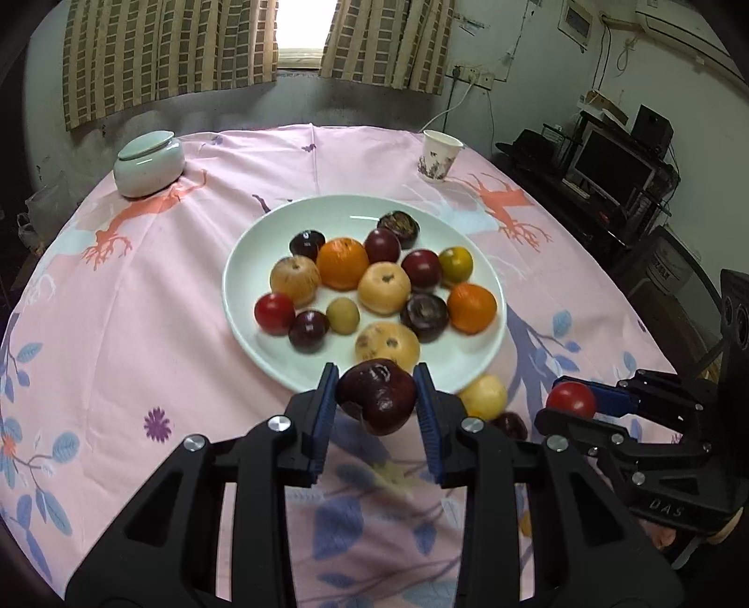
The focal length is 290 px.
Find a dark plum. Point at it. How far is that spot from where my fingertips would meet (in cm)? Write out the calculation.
Where the fingertips would meet: at (373, 371), depth ≈ 13.1 cm
Dark plum: at (377, 395), depth ≈ 10.4 cm
Forward = object depth − fingertip depth = 10.4 − 13.1 = -2.7 cm
Right of the fingertips ≈ 0.2 cm
Down from the fingertips ≈ 0.3 cm
Total distance = √(forward² + right² + down²) = √((-2.7)² + 0.2² + 0.3²) = 2.7 cm
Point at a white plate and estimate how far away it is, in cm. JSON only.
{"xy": [253, 328], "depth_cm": 20.6}
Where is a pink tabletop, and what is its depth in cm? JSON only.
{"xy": [141, 337], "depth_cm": 19.1}
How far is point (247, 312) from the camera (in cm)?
21.4
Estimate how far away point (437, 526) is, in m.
0.140
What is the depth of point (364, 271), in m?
0.252
